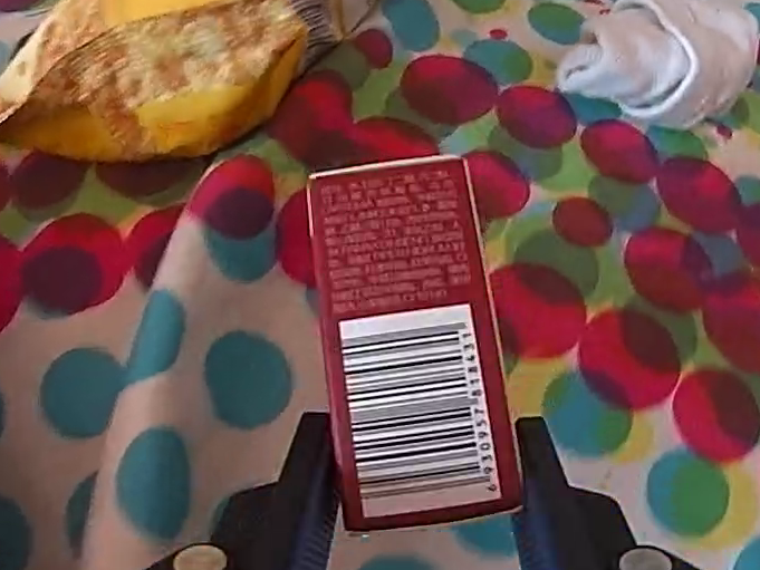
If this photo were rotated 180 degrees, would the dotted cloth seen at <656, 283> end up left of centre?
yes
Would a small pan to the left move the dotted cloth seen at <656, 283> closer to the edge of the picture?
yes
